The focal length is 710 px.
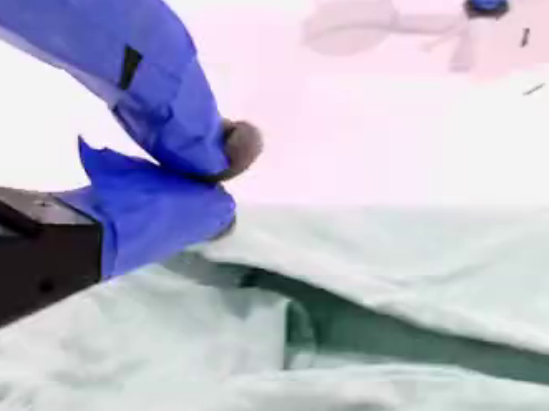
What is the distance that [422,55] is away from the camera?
264 mm

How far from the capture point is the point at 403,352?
0.19 m

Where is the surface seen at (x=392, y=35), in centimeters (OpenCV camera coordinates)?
(4.6, -7.3, 27.7)

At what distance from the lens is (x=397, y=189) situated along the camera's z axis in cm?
22.5

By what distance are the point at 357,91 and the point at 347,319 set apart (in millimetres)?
104

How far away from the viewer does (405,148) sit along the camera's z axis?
0.777 ft

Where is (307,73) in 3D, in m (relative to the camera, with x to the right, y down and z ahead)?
(0.013, -0.058, 0.282)

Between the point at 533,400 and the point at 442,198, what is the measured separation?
72 millimetres

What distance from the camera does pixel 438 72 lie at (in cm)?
25.5

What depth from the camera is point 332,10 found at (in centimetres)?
30.1

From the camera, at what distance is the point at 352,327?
0.20 m

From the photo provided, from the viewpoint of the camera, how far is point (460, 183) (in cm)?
21.8

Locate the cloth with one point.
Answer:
(473,390)
